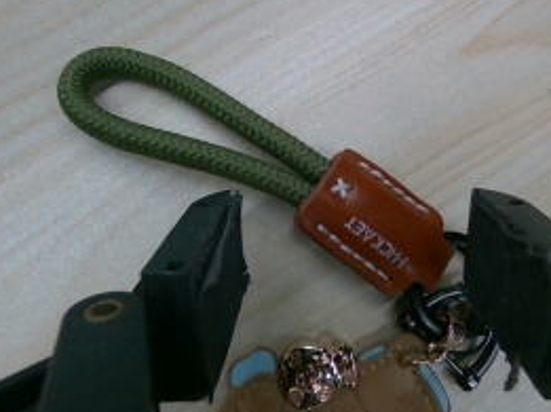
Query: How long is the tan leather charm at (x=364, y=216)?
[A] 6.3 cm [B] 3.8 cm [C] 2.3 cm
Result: [B]
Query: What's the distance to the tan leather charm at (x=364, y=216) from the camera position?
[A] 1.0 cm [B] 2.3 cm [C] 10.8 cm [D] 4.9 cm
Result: [C]
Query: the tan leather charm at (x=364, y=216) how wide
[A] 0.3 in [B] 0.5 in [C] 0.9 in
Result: [C]
